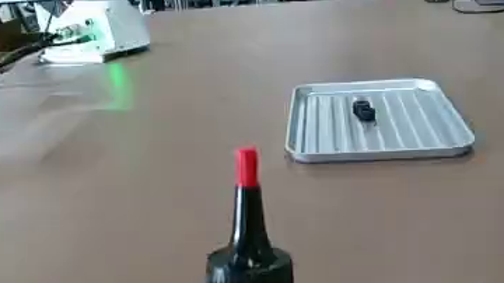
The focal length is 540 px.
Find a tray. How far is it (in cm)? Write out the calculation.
Location: (419, 125)
Edges: (289, 123), (461, 116)
Size in the image = sqrt((461 - 289)^2 + (123 - 116)^2) = 172 px
Physical size: about 20.0 cm
Distance = focal length * physical size / size in the image = 540 * 20.0 / 172 = 62.8 cm
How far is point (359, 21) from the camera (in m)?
1.32
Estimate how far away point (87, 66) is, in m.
1.08
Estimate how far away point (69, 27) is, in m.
1.10
